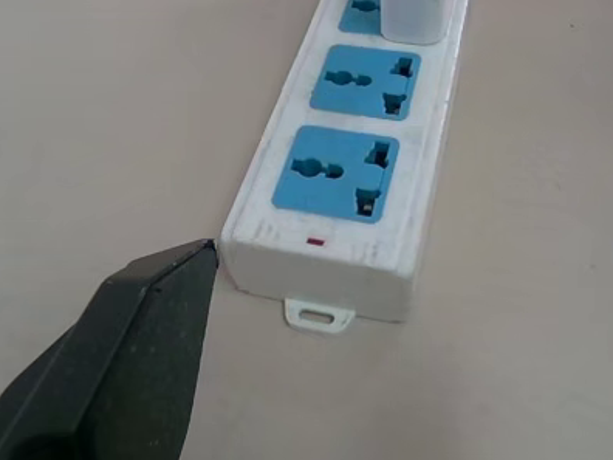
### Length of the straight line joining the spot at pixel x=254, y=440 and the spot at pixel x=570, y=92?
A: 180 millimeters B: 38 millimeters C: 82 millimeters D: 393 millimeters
A

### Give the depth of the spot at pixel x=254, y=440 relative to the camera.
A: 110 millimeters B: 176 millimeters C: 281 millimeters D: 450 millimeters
B

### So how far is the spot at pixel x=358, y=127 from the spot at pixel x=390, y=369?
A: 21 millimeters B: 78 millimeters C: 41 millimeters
B

